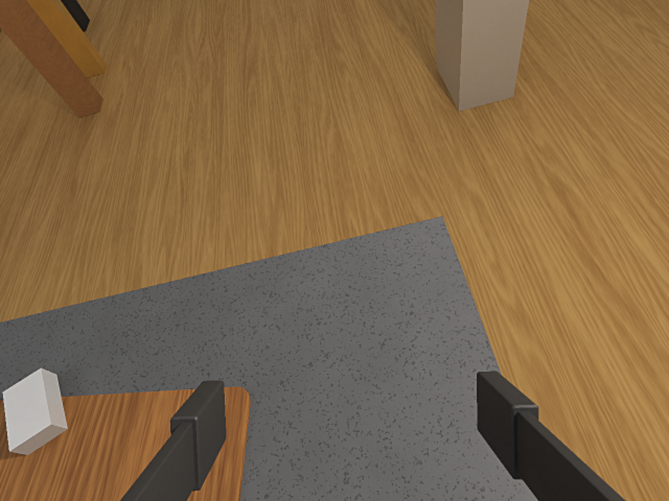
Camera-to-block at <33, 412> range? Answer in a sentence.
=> The depth is 34.4 cm.
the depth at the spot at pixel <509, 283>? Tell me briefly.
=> Looks like 103.2 cm.
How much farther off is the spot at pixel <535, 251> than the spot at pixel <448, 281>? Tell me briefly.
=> By about 71.0 cm.
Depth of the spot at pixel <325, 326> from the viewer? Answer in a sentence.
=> I'd say 35.5 cm.
